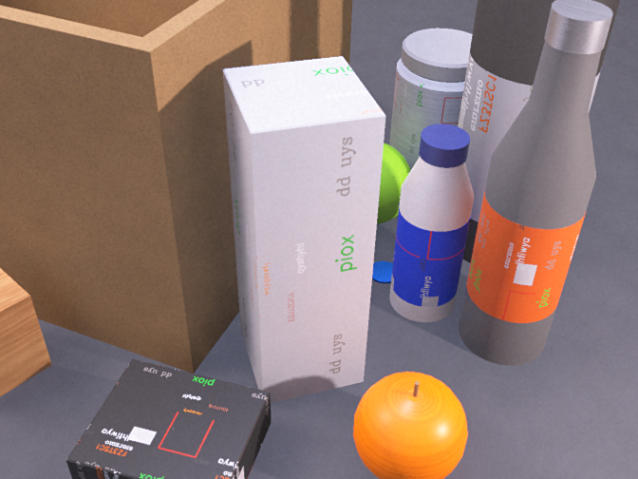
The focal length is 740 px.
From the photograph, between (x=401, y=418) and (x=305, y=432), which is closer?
(x=401, y=418)

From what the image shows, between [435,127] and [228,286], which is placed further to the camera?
[228,286]

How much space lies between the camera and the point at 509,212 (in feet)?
1.366

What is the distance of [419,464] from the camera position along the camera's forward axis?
15.00 inches

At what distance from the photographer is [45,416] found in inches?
17.74

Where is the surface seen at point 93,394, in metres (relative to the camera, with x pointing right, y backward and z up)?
(-0.139, -0.464, -0.096)

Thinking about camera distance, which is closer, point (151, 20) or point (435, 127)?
point (435, 127)

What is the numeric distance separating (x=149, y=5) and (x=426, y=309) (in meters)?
0.350

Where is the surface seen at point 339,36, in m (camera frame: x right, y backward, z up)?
(0.016, -0.561, 0.154)

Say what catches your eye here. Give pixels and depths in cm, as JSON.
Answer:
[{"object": "bottle", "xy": [432, 226], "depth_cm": 46.3}, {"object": "coin", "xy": [382, 272], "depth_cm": 55.3}, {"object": "box", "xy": [304, 220], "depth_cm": 37.6}]

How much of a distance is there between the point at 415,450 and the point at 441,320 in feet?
0.498

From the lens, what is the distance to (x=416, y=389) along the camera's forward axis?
1.270ft

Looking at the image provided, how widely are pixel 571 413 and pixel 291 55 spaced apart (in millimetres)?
290

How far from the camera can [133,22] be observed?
64.9cm

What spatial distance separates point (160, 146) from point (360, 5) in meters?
0.656

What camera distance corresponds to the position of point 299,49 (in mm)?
497

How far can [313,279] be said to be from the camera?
404 mm

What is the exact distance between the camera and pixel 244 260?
42.9 cm
